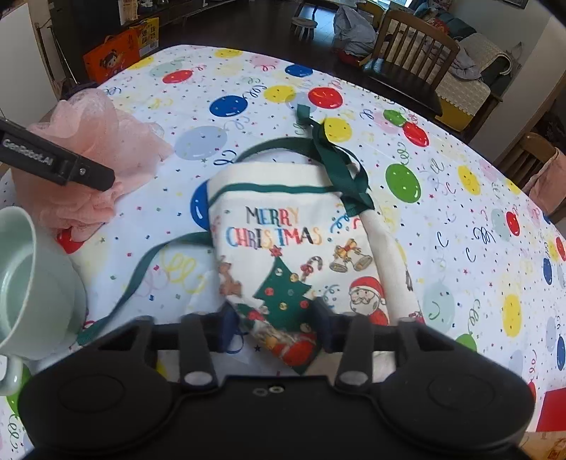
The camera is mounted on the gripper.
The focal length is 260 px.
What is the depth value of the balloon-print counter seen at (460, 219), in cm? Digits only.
23.7
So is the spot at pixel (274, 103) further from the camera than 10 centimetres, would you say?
Yes.
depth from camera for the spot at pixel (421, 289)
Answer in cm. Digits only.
19.4
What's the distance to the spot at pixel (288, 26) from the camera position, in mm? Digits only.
2198
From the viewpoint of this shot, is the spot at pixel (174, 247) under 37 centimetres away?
Yes.
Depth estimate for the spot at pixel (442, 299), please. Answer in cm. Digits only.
19.2
